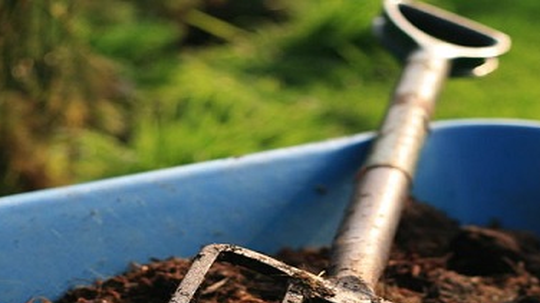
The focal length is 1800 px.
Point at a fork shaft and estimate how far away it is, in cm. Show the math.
Location: (389, 174)
Endpoints: (352, 277), (430, 50)
Size in the image = sqrt((430 - 352)**2 + (277 - 50)**2) = 240 px
Physical size ~ 24.7 cm
Depth = focal length * physical size / size in the image = 1800 * 24.7 / 240 = 185.2 cm
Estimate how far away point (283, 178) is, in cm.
191.5
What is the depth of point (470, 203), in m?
2.105
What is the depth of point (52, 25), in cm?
248.0
